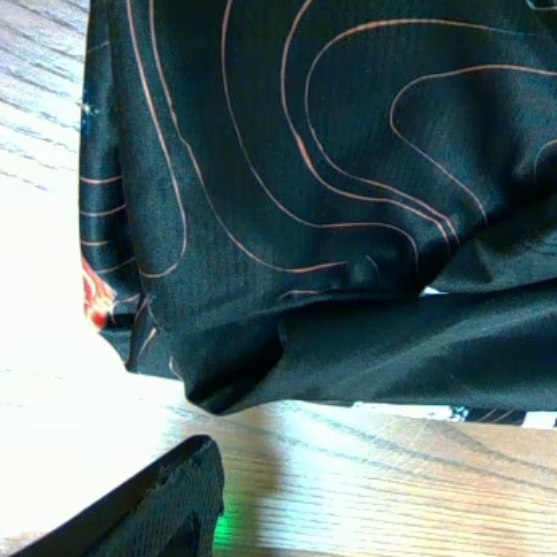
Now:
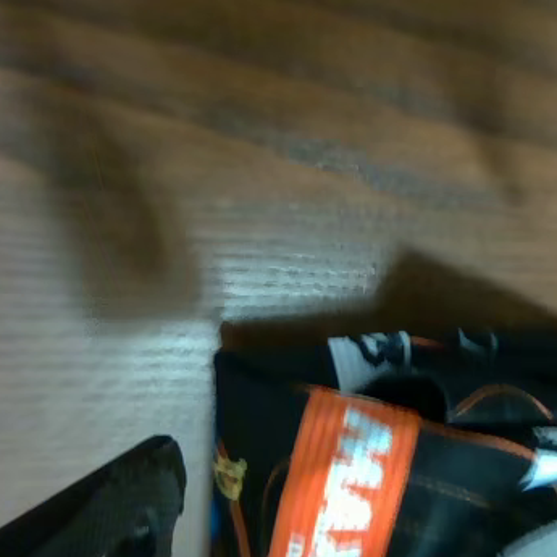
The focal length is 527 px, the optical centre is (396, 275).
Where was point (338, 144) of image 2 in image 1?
out of view
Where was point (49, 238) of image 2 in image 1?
out of view
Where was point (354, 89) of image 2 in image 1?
out of view
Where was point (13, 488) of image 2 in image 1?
out of view
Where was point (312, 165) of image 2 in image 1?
out of view
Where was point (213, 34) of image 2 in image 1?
out of view
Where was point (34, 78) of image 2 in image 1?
out of view
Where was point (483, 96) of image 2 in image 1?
out of view
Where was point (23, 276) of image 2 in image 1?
out of view
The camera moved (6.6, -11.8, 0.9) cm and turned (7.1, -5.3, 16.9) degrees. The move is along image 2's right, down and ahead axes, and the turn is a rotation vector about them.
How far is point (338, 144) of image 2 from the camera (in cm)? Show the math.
Match in image 1: out of view, so can't triangulate
Depth ~ 11.8 cm
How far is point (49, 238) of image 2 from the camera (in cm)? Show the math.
Match in image 1: out of view, so can't triangulate
Depth ~ 11.1 cm
